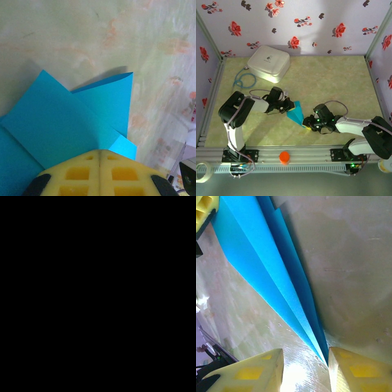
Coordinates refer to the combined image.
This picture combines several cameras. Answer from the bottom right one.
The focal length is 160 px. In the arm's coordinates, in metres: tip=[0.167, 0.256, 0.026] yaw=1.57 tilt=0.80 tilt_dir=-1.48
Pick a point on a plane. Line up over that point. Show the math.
Plane: at (273, 275)
Spot straight below the gripper: (316, 347)
Gap right in the image: about -0.036 m
Gap up in the image: about 0.037 m
Image right, in the arm's axes = (cos(yaw), sin(yaw)) = (cos(1.57), sin(1.57)) = (0.001, 1.000)
Image up, in the arm's axes = (-sin(yaw), cos(yaw)) = (-1.000, 0.001)
Move = gap right * image right + gap up * image up = -0.036 * (0.001, 1.000) + 0.037 * (-1.000, 0.001) = (-0.037, -0.036) m
Goal = tip + move = (0.167, 0.256) + (-0.037, -0.036) = (0.130, 0.220) m
Length of the move = sqrt((-0.037)^2 + (-0.036)^2) = 0.052 m
Lined up before moving (within 0.02 m)? 0.052 >= 0.02, so no
